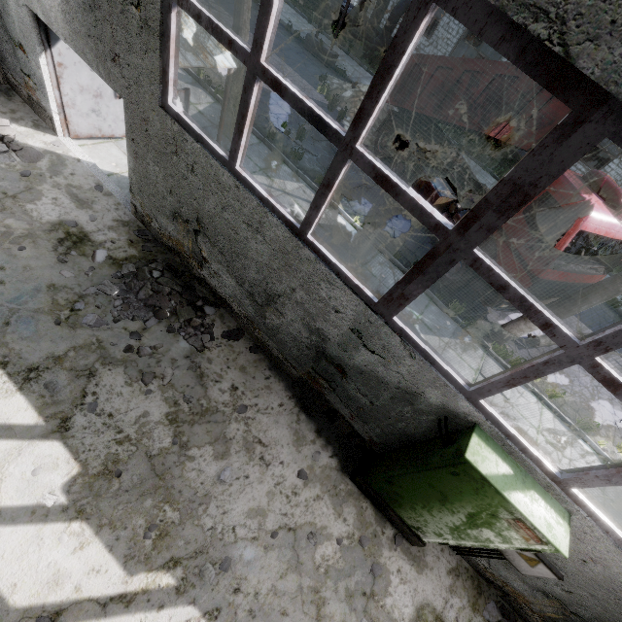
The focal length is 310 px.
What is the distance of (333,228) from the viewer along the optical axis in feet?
28.7

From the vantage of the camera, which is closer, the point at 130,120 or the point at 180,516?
the point at 180,516

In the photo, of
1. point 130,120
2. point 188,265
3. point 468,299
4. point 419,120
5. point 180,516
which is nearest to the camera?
point 180,516

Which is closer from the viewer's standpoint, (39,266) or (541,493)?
(541,493)

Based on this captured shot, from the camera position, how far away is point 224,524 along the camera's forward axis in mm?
4211

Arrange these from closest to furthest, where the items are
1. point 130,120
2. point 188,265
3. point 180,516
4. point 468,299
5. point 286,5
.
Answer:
point 180,516, point 130,120, point 188,265, point 468,299, point 286,5

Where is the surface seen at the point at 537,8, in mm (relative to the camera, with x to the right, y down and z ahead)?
(1313, -1752, 1800)

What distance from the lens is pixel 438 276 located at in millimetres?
3027

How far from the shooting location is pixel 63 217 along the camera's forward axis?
18.5 ft

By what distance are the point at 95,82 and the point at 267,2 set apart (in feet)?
18.0

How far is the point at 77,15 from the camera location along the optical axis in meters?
4.25

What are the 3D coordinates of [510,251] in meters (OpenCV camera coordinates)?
(4.78, -1.43, 7.44)

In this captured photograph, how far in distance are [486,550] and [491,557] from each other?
0.48 ft

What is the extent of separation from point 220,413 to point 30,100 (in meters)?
7.58

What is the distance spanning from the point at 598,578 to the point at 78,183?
10.1 meters

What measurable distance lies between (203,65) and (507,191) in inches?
185

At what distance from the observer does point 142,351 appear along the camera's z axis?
4945 mm

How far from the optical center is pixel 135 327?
511 cm

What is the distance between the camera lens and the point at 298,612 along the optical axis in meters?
4.03

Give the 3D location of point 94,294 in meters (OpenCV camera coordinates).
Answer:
(-3.56, -0.26, 5.12)

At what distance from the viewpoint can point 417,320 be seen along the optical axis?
8.12 meters

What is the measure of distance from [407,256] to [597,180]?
174 inches
